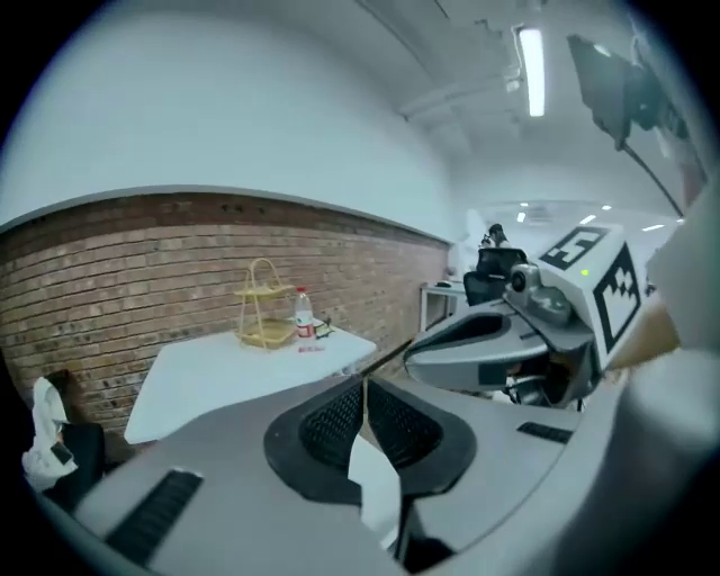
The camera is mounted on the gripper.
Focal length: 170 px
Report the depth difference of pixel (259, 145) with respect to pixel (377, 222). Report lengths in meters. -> -0.83 metres
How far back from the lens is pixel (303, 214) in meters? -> 0.95 metres
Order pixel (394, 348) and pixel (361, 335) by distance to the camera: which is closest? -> Pixel (361, 335)
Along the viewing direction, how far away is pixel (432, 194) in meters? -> 1.92 metres
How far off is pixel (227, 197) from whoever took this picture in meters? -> 0.64 metres
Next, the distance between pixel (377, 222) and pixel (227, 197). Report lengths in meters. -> 1.12 metres
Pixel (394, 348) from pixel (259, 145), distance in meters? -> 2.01 metres
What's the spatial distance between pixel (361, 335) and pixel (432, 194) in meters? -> 1.93 metres
